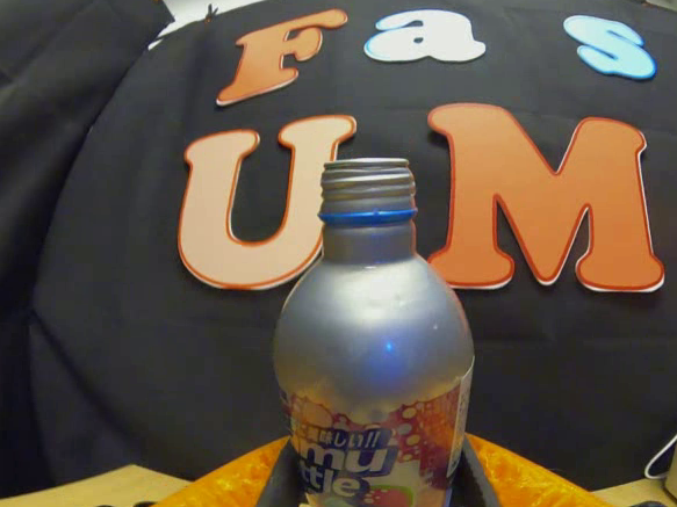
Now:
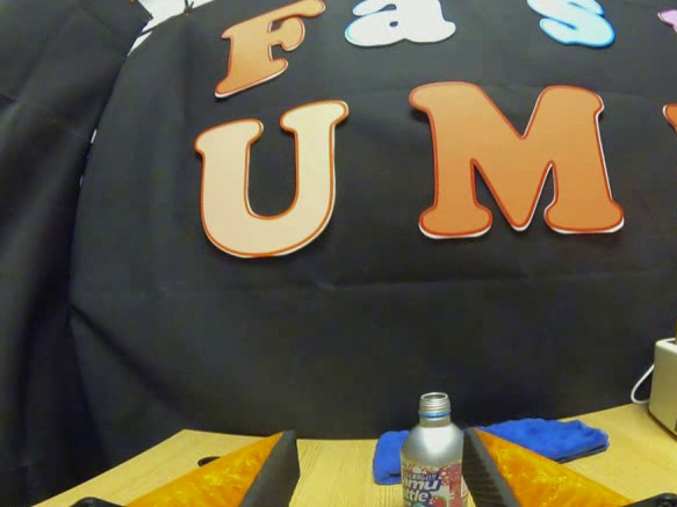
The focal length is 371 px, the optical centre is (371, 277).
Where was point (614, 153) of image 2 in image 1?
[656, 199]
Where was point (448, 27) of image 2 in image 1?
[478, 47]
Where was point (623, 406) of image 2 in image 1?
[634, 483]
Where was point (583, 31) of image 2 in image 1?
[623, 62]
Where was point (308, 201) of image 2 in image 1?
[297, 228]
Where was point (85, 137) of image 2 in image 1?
[79, 132]
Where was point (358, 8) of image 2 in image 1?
[382, 22]
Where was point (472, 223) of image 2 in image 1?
[489, 272]
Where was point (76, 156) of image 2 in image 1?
[65, 150]
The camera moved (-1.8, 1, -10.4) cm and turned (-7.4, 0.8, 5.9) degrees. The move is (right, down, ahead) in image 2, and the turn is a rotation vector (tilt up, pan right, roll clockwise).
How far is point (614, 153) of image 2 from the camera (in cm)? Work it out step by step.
Match in image 1: (656, 199)
Lens distortion: too large to triangulate
Depth by eye ≈ 52.6 cm
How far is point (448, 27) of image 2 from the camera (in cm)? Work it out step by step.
Match in image 1: (478, 47)
Lens distortion: too large to triangulate
Depth by eye ≈ 61.5 cm
